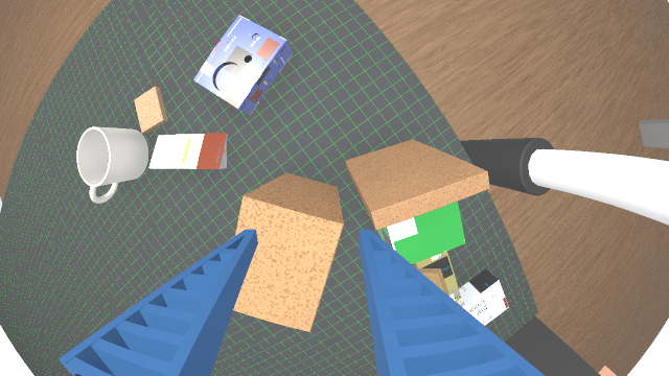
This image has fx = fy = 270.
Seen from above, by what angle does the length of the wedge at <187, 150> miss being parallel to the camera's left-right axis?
approx. 2 deg

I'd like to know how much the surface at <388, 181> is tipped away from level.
approx. 80 deg

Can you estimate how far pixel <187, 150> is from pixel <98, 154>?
approx. 159 millimetres

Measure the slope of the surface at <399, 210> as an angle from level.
approx. 10 deg

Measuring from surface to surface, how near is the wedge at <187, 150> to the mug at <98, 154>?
approx. 19 millimetres

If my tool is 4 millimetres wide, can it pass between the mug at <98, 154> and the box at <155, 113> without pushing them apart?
yes

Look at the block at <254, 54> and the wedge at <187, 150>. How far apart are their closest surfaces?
approx. 37 millimetres

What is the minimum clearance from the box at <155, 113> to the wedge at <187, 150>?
approx. 12 millimetres

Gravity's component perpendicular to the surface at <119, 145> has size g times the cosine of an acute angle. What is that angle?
approx. 90 deg

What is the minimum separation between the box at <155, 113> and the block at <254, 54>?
approx. 78 millimetres

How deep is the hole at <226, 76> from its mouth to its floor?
approx. 9 millimetres

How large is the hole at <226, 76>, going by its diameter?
approx. 37 millimetres

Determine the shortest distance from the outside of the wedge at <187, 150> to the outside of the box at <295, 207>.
approx. 82 millimetres

